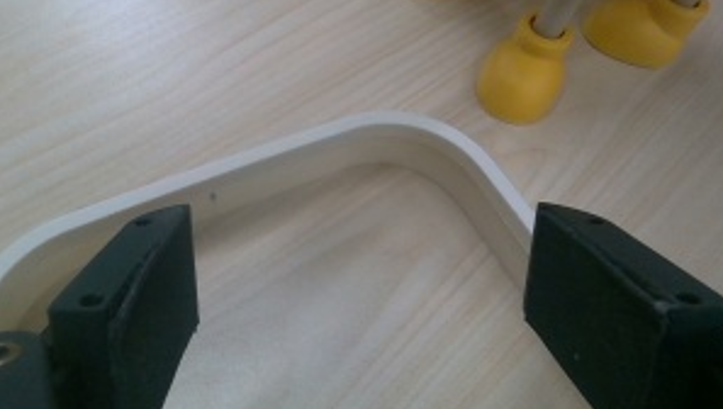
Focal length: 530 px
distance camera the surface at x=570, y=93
26 cm

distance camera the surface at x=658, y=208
23 cm

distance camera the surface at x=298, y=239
19 cm

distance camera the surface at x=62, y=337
6 cm

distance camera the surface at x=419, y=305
19 cm

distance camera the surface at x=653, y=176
24 cm

